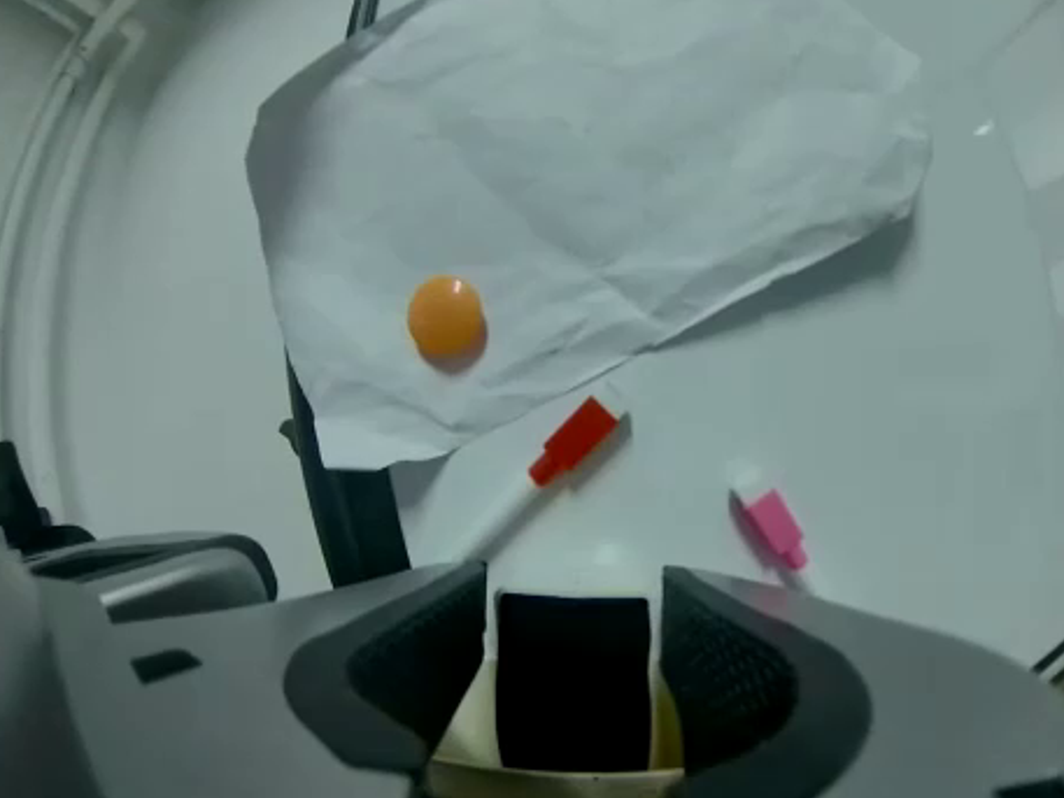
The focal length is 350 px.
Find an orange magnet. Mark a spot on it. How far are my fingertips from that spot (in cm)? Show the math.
Where the fingertips would meet: at (547, 560), depth: about 10.7 cm
Orange magnet: at (443, 319), depth: about 12.2 cm
Forward = object depth - fingertip depth = 12.2 - 10.7 = 1.5 cm
Right of the fingertips: about -3.9 cm
Down from the fingertips: about -8.0 cm
Total distance = sqrt(forward^2 + right^2 + down^2) = sqrt(1.5^2 + (-3.9)^2 + (-8.0)^2) = 9.0 cm
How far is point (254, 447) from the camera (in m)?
0.22
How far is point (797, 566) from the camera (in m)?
0.11
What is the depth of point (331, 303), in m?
0.13
